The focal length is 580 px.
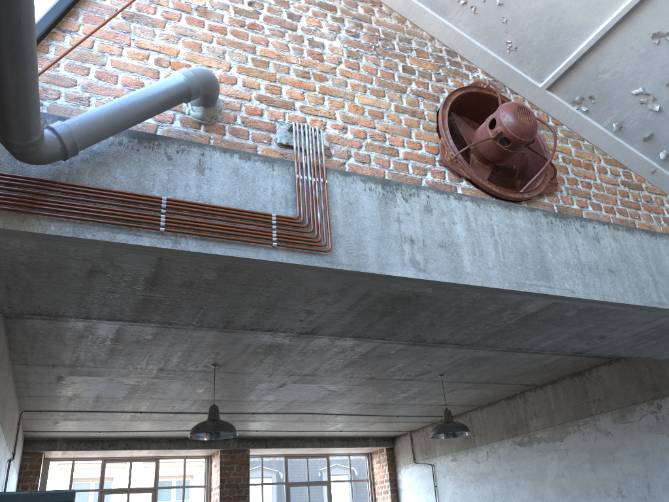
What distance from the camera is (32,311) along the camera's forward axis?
3.40 metres

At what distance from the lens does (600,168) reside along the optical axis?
482 centimetres

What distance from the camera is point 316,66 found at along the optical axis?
396cm

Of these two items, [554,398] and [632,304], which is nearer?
[632,304]

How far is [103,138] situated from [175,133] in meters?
0.55

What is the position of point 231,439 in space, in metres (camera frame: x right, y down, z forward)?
(-1.89, 3.46, 10.65)

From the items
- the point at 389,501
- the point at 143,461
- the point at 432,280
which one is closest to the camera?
the point at 432,280

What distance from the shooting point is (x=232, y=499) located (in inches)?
406

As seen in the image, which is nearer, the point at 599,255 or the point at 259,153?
the point at 259,153

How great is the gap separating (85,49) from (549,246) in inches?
124

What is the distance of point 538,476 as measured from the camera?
8.27 meters

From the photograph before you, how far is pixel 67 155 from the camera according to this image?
263 centimetres

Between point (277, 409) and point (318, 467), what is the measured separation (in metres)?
3.94

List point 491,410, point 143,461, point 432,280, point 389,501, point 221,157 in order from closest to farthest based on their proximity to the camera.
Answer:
1. point 221,157
2. point 432,280
3. point 491,410
4. point 143,461
5. point 389,501

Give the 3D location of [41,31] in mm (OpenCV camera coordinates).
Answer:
(-1567, -1176, 3099)

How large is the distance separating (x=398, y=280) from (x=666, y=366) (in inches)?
194

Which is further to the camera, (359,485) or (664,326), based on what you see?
(359,485)

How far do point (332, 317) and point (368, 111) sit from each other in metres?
1.42

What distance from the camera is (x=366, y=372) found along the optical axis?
7107mm

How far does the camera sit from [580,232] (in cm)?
417

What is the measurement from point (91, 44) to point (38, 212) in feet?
3.95

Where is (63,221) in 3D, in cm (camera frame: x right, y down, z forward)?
(-125, -13, 266)

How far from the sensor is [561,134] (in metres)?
4.80
